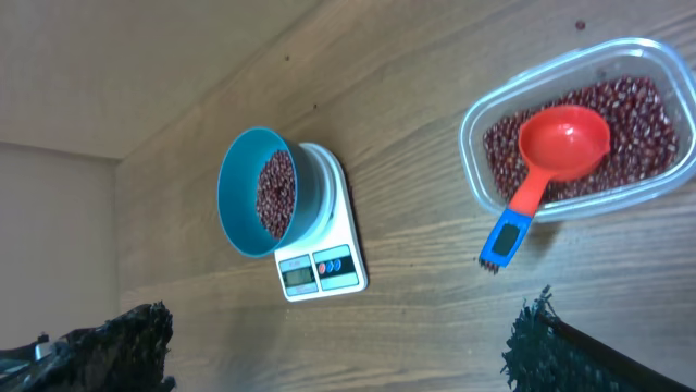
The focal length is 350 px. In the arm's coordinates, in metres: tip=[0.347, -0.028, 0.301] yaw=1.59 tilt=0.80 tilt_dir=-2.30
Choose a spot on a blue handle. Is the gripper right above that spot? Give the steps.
Blue handle: pixel (508, 233)
Spot straight below the gripper: (539, 251)
Offset right in the picture ~ -0.009 m
Offset up in the picture ~ 0.020 m
Picture right, in the arm's axes = (cos(yaw), sin(yaw)) = (cos(1.59), sin(1.59)) = (-0.019, 1.000)
Picture up, in the arm's axes = (-sin(yaw), cos(yaw)) = (-1.000, -0.019)
Move = offset right * picture right + offset up * picture up = -0.009 * (-0.019, 1.000) + 0.020 * (-1.000, -0.019) = (-0.020, -0.009) m
Target = tip + move = (0.347, -0.028) + (-0.020, -0.009) = (0.327, -0.037) m
Length of the move = sqrt((-0.020)**2 + (-0.009)**2) = 0.022 m
Lined up (within 0.02 m)? 0.022 >= 0.02, so no
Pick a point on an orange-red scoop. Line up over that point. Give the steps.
Orange-red scoop: pixel (563, 134)
Spot straight below the gripper: (539, 251)
Offset right in the picture ~ 0.028 m
Offset up in the picture ~ 0.104 m
Picture right, in the arm's axes = (cos(yaw), sin(yaw)) = (cos(1.59), sin(1.59)) = (-0.019, 1.000)
Picture up, in the arm's axes = (-sin(yaw), cos(yaw)) = (-1.000, -0.019)
Move = offset right * picture right + offset up * picture up = 0.028 * (-0.019, 1.000) + 0.104 * (-1.000, -0.019) = (-0.105, 0.026) m
Target = tip + move = (0.347, -0.028) + (-0.105, 0.026) = (0.242, -0.002) m
Length of the move = sqrt((-0.105)**2 + 0.026**2) = 0.108 m
Lined up to begin with (within 0.02 m)? 0.108 >= 0.02, so no
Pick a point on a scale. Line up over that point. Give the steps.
Scale: pixel (320, 260)
Spot straight below the gripper: (539, 251)
Offset right in the picture ~ -0.271 m
Offset up in the picture ~ -0.024 m
Picture right, in the arm's axes = (cos(yaw), sin(yaw)) = (cos(1.59), sin(1.59)) = (-0.019, 1.000)
Picture up, in the arm's axes = (-sin(yaw), cos(yaw)) = (-1.000, -0.019)
Move = offset right * picture right + offset up * picture up = -0.271 * (-0.019, 1.000) + (-0.024) * (-1.000, -0.019) = (0.029, -0.271) m
Target = tip + move = (0.347, -0.028) + (0.029, -0.271) = (0.376, -0.299) m
Length of the move = sqrt(0.029**2 + (-0.271)**2) = 0.273 m
Lined up to begin with (within 0.02 m)? 0.273 >= 0.02, so no
